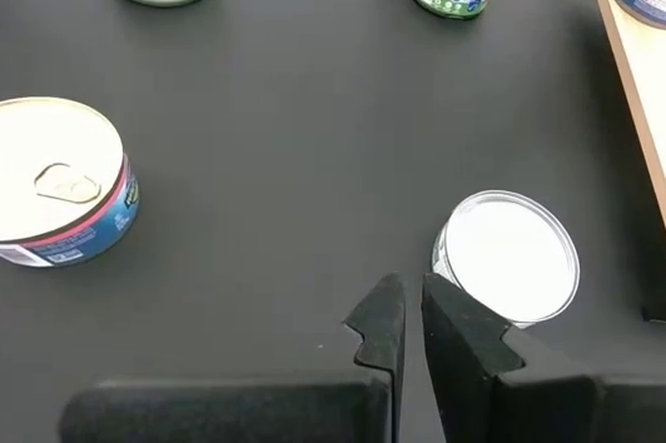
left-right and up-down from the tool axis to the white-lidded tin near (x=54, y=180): Left 0.170 m, up 0.003 m
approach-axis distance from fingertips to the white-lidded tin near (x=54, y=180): 0.098 m
